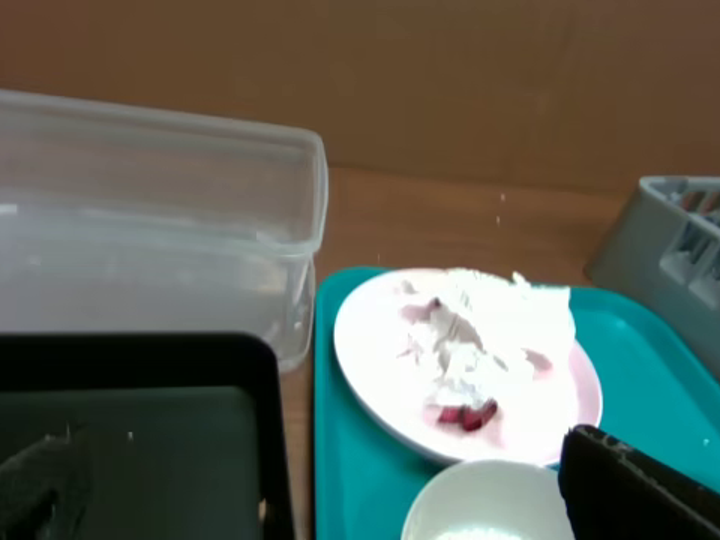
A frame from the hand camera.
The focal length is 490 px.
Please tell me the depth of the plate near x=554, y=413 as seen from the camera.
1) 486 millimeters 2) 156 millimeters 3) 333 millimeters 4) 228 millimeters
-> 3
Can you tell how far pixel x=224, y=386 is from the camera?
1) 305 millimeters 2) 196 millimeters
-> 1
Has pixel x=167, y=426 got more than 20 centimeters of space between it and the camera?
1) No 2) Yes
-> 2
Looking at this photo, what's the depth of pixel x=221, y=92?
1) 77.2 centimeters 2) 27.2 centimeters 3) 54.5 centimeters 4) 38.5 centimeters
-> 3
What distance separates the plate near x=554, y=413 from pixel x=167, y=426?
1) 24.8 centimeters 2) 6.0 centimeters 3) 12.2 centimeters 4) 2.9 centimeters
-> 1
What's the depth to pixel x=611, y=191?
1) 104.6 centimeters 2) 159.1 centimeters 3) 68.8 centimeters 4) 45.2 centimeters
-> 3
